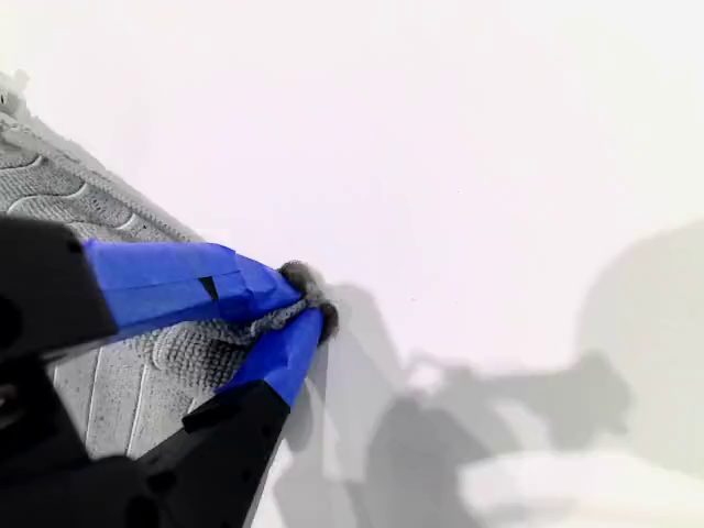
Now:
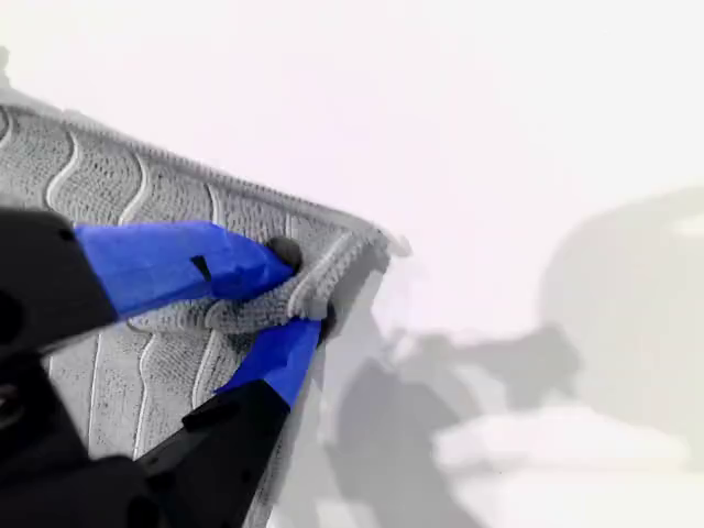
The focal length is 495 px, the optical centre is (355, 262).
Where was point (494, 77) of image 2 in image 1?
out of view
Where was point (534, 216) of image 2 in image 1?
out of view
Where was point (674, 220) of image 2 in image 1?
out of view
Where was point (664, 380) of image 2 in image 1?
out of view
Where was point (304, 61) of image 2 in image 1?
out of view
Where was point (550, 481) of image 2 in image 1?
out of view
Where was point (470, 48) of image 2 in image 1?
out of view
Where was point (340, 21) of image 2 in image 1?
out of view
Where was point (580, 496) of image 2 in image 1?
out of view
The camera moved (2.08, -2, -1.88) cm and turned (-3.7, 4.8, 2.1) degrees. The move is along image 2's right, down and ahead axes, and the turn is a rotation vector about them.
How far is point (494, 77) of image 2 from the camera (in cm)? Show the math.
Same point in image 1: out of view, so can't triangulate
Depth by eye ~ 11.5 cm
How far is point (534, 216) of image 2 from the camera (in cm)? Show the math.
Same point in image 1: out of view, so can't triangulate
Depth by eye ~ 11.9 cm
